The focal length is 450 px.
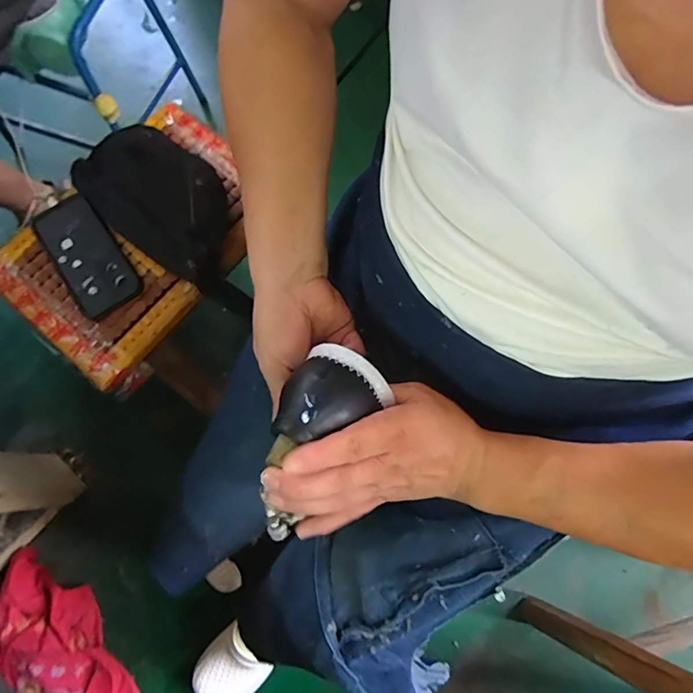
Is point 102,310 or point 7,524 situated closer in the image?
point 102,310

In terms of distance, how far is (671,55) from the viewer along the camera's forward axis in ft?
0.575

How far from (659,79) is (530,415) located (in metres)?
0.252

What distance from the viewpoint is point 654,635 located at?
70.2 cm

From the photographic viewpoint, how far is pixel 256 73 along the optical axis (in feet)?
1.088

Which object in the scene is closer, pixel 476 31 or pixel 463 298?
pixel 476 31

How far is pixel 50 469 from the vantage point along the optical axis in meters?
0.870

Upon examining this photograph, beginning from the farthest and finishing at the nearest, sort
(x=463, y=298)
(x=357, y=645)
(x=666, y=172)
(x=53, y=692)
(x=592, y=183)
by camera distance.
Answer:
(x=53, y=692) > (x=357, y=645) > (x=463, y=298) > (x=592, y=183) > (x=666, y=172)

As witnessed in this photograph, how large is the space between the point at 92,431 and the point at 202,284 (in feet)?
2.125

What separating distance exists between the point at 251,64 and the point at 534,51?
0.216 meters

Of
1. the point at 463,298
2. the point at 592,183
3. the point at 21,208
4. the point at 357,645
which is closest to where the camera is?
the point at 592,183

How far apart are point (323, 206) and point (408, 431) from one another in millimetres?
191

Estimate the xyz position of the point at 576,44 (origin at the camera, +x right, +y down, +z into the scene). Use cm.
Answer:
(9.6, -12.6, 18.9)

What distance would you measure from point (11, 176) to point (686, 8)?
1.113 meters

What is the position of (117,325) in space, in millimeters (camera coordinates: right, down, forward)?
(-284, -26, 564)

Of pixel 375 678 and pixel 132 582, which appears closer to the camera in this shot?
pixel 375 678

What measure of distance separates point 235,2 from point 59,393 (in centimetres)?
97.2

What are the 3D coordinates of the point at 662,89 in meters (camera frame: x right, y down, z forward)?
(0.128, -0.104, 0.184)

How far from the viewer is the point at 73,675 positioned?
2.765ft

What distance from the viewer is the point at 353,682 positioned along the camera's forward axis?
1.308 ft

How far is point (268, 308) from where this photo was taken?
0.346 meters

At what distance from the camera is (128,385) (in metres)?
0.572

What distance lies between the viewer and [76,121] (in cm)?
117.3
